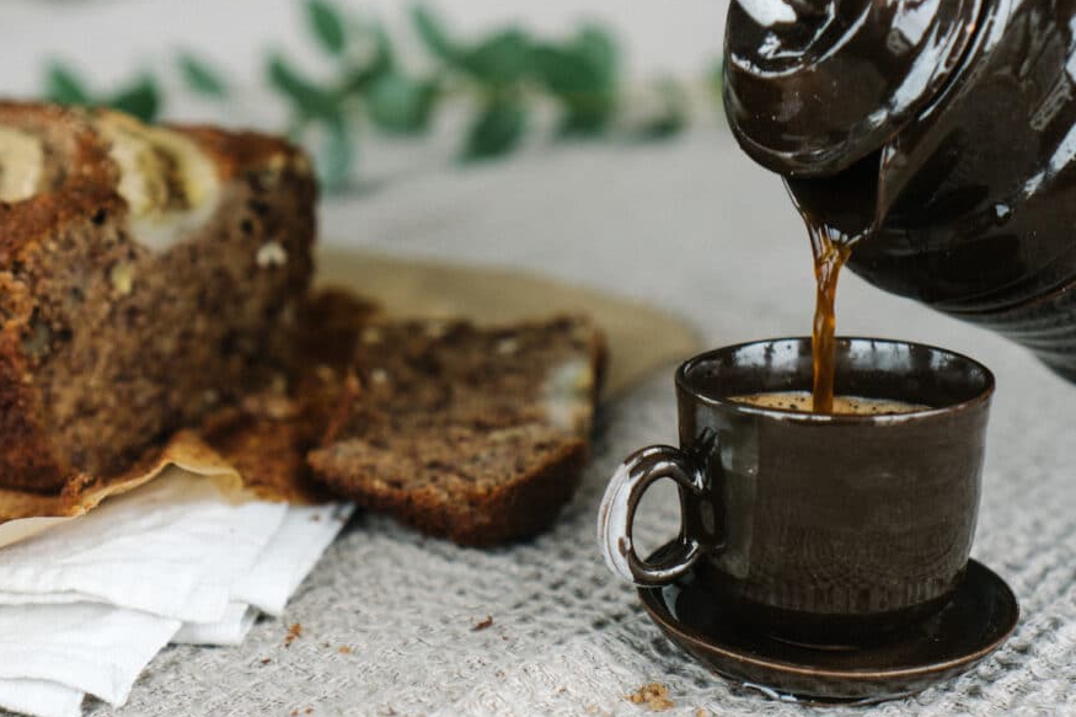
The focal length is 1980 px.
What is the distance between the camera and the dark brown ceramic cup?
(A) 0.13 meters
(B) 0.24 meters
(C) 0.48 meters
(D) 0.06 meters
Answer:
(C)
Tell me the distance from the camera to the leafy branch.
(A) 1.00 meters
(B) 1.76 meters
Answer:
(A)
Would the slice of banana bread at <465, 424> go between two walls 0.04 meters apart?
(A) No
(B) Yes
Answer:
(A)
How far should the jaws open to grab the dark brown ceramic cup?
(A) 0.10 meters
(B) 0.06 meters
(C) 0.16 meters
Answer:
(A)
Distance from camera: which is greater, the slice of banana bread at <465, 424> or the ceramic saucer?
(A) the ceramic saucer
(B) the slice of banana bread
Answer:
(B)
